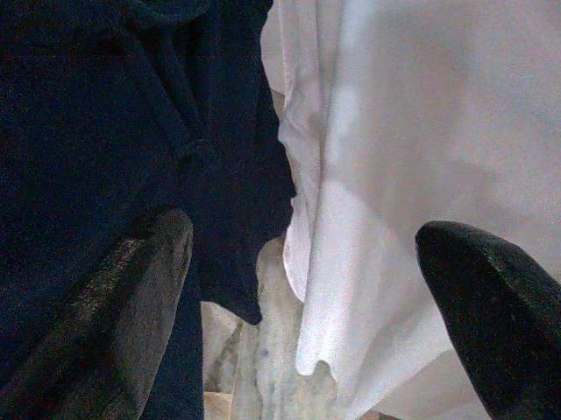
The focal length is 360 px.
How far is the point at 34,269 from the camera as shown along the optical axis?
0.11m

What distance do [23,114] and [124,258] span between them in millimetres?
69

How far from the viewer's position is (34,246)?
106 mm

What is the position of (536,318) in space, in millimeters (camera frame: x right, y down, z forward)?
(43, 18, 60)

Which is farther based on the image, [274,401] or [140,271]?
[274,401]

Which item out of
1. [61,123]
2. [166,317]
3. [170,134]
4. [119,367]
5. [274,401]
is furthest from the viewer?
[274,401]

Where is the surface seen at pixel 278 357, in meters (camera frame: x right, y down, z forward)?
(-0.012, 0.310, 0.744)

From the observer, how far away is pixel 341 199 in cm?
25.1

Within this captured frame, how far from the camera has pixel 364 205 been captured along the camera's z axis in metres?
0.24

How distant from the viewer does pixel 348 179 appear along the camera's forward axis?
242 millimetres

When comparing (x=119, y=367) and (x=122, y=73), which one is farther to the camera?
(x=122, y=73)

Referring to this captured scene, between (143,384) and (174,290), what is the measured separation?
0.02 meters

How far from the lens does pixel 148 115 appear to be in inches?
6.07

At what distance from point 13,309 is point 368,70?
7.28 inches

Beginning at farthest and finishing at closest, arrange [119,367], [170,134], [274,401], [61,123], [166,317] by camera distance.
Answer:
[274,401] > [170,134] > [61,123] > [166,317] > [119,367]

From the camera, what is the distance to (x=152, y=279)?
2.83 inches

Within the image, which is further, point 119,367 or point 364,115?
point 364,115

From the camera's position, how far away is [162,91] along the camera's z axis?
155mm

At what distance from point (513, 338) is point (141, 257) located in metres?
0.07

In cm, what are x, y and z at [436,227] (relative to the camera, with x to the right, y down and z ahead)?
(4.0, 0.4, 9.2)

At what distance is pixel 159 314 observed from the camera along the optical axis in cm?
7.9

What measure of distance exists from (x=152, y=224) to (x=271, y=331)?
74.1 centimetres

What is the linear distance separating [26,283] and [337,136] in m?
0.18
